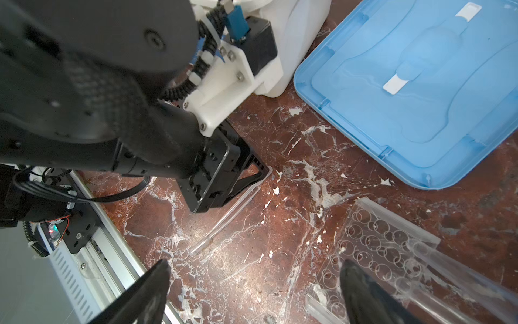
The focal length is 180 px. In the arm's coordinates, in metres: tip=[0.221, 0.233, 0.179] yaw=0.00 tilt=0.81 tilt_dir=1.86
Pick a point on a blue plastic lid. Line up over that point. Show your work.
Blue plastic lid: at (409, 78)
Spot straight below the gripper: (285, 240)
Offset right in the picture: about 0.185 m
Offset up in the picture: about 0.202 m
Picture right, in the arm's axes = (cos(yaw), sin(yaw)) = (cos(0.00), sin(0.00)) = (1.000, 0.000)
Picture up, in the arm's axes = (-sin(yaw), cos(yaw)) = (0.000, 1.000)
Move = offset right * picture right + offset up * picture up = 0.185 * (1.000, 0.000) + 0.202 * (0.000, 1.000) = (0.185, 0.202) m
Goal = tip + move = (0.221, 0.233) + (0.185, 0.202) = (0.406, 0.435) m
Distance to move = sqrt(0.185^2 + 0.202^2) = 0.274 m
Lined up before moving (within 0.02 m)? 0.274 >= 0.02, so no
